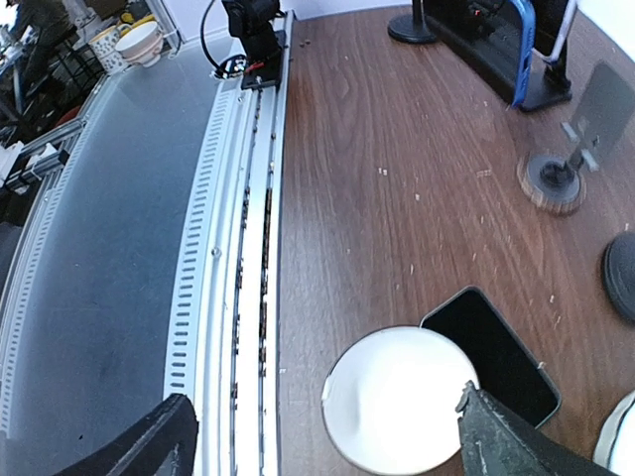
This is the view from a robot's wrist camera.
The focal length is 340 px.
Say how far the bowl at 397,397 is from the dark phone at 496,352. Use cm. Answer: About 11.2 cm
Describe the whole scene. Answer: A brown wood-grain tabletop holds a white round object, a dark phone-like slab and a grey stand with a round base, with more dark items near the top right. A pale metal rail runs beside it, next to a smooth grey surface, with bowls and clutter in the top left. Two black gripper fingers reach in from the bottom edge.
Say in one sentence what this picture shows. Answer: A gripper's view of a wooden tabletop with a white round object partly covering a dark phone-like slab, beside a pale metal rail and a grey surface.
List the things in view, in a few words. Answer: White round object, dark phone-like slab, grey stand, metal rail, bowls, gripper fingers
How far away does the bowl at 397,397 sit from the point where this was shot in cm? Answer: About 21.6 cm
